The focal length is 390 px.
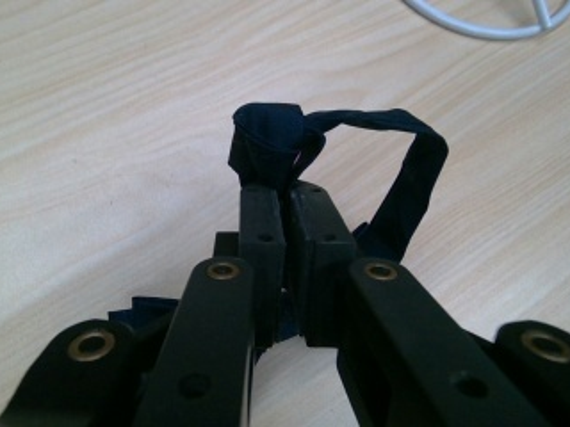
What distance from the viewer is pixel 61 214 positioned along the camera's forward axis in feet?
0.535

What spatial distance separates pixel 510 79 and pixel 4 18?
0.908 feet

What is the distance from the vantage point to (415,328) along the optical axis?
63 millimetres

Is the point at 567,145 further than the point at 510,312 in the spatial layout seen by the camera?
Yes

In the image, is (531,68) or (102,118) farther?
(531,68)

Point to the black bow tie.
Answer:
(269,141)

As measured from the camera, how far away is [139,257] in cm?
16.4

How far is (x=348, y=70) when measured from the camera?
21.2cm

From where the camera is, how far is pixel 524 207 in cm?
20.4

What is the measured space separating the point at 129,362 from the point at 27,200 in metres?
0.142

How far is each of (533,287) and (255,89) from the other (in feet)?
0.542

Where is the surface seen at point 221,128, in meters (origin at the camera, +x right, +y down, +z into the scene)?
(-0.031, -0.042, 0.189)

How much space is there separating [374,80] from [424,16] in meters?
0.059

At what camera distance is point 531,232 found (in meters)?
0.200

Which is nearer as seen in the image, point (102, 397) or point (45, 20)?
point (102, 397)

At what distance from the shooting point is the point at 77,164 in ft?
0.561

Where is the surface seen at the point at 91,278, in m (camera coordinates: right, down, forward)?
(-0.082, 0.028, 0.157)

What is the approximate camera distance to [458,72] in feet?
0.735
